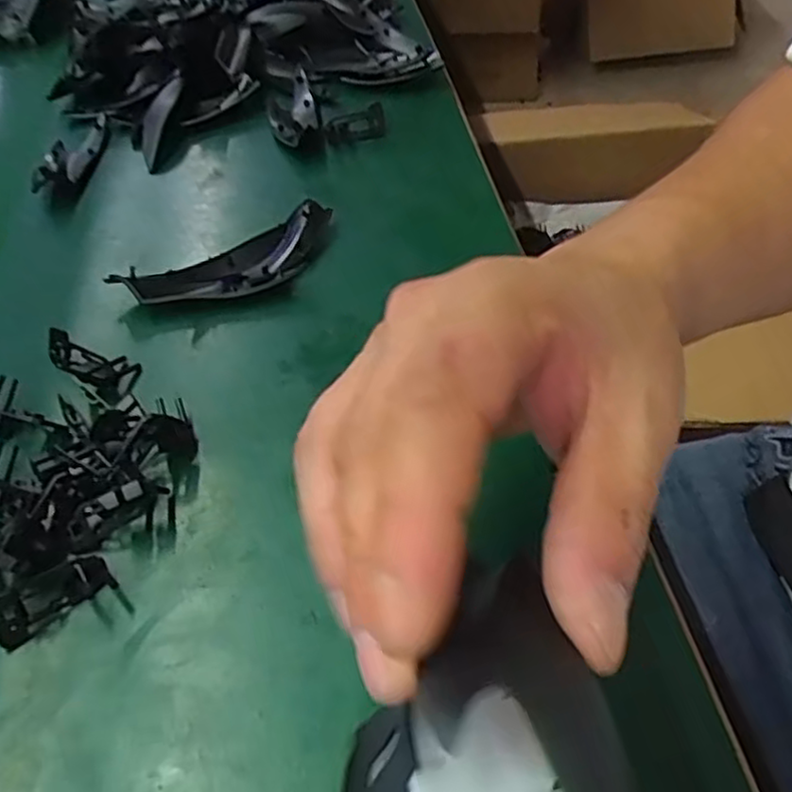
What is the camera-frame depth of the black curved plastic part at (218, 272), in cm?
39.5
